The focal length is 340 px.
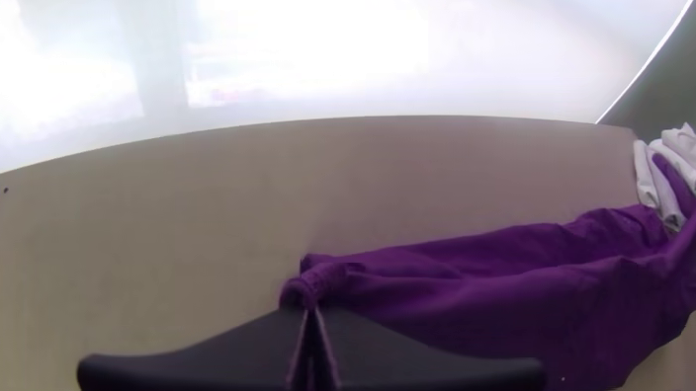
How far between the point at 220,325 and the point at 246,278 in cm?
4.2

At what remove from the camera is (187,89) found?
0.459m

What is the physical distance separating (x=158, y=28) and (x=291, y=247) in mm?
375

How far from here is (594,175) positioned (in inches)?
17.98

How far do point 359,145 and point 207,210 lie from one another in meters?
0.164

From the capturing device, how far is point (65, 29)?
32.4 centimetres

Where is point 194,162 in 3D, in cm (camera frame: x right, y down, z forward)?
(-14.0, -3.2, 29.0)

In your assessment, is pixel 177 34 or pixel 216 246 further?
pixel 177 34

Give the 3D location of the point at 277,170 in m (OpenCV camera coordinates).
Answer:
(-0.064, -0.023, 0.307)

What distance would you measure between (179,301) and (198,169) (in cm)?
12.2

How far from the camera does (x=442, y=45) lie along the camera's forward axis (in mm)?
568

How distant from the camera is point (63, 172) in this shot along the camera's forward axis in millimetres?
249

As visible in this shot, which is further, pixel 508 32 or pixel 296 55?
pixel 508 32

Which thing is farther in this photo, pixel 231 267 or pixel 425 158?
pixel 425 158

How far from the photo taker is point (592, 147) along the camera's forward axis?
1.649ft

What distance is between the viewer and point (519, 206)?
0.364 m

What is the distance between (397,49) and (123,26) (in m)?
0.438

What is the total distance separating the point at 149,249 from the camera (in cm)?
23.9

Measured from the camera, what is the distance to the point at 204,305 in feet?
0.749

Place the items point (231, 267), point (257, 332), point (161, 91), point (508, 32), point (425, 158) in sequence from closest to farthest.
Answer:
point (257, 332) → point (231, 267) → point (425, 158) → point (161, 91) → point (508, 32)

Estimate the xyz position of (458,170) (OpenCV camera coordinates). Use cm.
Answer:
(12.2, -2.9, 36.5)

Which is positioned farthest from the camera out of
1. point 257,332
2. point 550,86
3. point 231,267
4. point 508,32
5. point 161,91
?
point 550,86

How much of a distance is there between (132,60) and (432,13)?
0.489 meters
